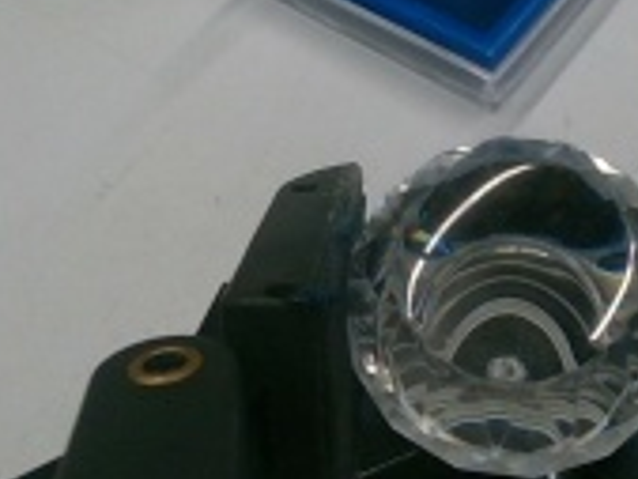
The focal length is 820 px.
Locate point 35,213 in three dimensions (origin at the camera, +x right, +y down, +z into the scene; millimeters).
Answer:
(-72, -6, 229)

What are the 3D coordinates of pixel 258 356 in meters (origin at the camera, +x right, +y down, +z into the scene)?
(-0.006, 0.012, 0.083)

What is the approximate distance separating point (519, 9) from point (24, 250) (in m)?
0.140

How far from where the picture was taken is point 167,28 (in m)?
0.252

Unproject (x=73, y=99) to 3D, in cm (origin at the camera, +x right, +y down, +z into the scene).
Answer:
(-6.7, -3.8, 24.6)

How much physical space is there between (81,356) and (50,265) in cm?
2.8

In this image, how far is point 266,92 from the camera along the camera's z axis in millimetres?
232

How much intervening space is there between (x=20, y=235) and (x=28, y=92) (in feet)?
0.157

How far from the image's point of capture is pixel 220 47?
244 mm

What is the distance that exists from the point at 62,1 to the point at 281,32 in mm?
71

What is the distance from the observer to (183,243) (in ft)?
0.701

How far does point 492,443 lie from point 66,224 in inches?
6.58

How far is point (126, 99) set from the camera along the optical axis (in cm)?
24.1

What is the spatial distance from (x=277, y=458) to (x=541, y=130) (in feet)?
0.471

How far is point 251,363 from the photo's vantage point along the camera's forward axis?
8.3 centimetres

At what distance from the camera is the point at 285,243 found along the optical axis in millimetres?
93

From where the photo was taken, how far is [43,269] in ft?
0.720

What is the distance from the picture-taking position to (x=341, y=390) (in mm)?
87
